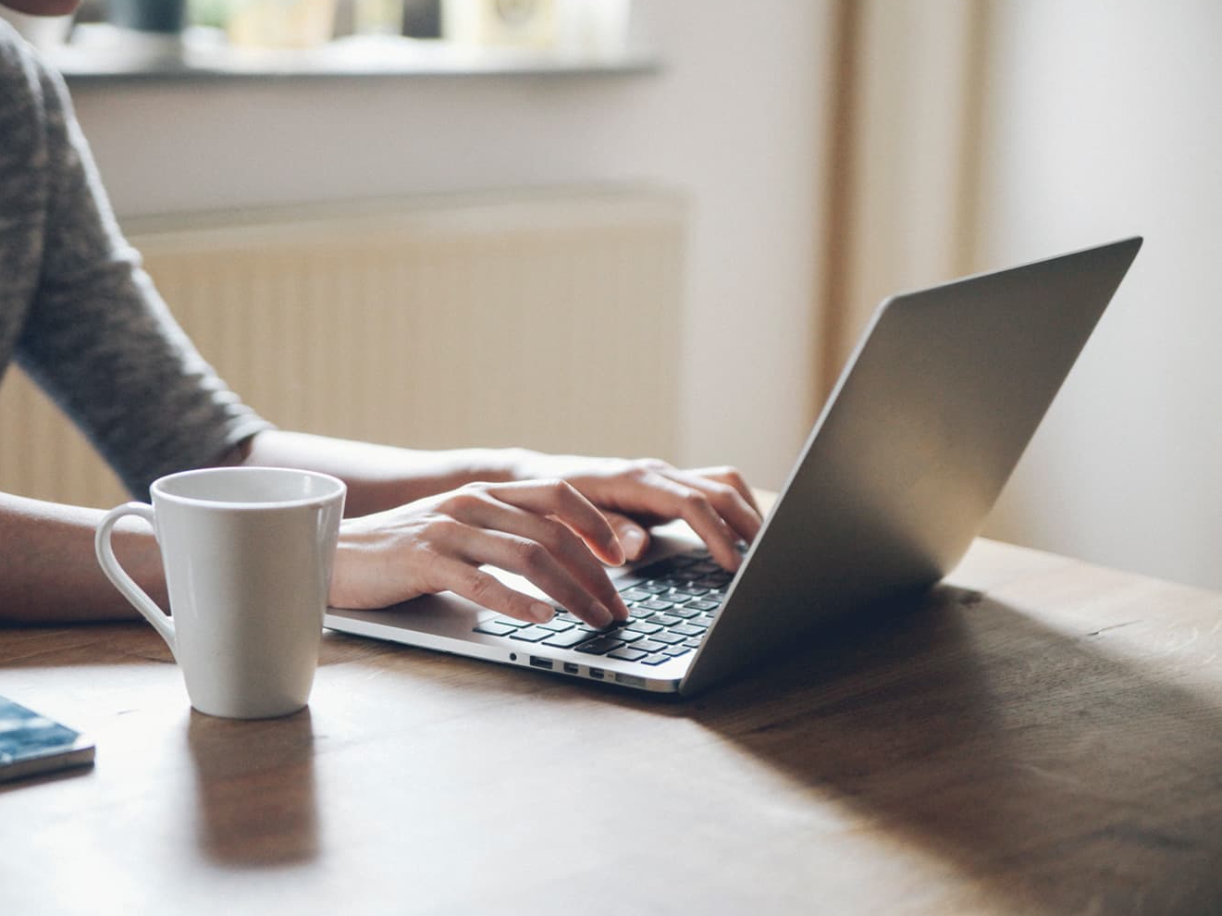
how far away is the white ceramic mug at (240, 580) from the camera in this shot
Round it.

Depth: 108 cm.

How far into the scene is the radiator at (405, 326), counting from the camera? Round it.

Its depth is about 249 cm.

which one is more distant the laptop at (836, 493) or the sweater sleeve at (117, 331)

Probably the sweater sleeve.

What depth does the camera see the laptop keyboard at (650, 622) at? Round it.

121 cm or so.

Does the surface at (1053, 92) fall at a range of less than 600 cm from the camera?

Yes

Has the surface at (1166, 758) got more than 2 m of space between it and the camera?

No

